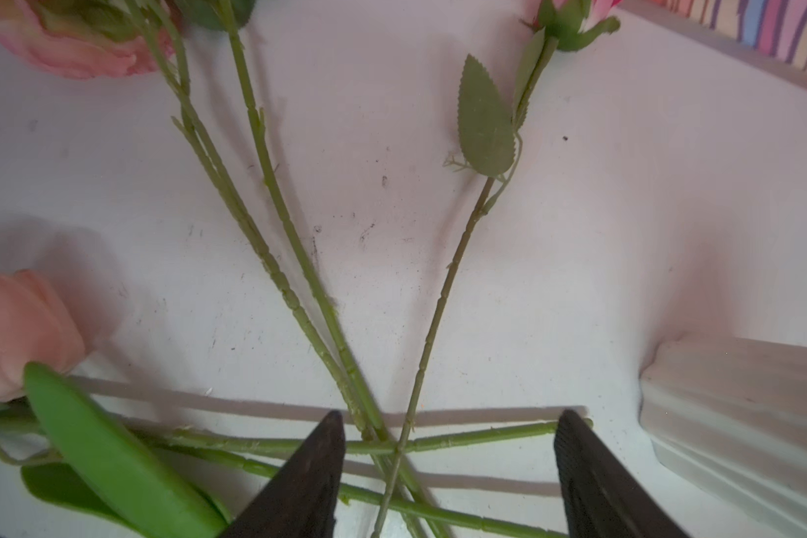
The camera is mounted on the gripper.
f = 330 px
Operator: Is it wrong to say the pink flower at <81, 50> isn't to the left of the white vase?
Robot: yes
Operator: If the gripper moves right in the camera's view, relative to the pink flower at <81, 50> is it heading toward it or away from it?
Robot: away from it
Operator: Does the white vase fall inside the right half of the frame?
Robot: yes
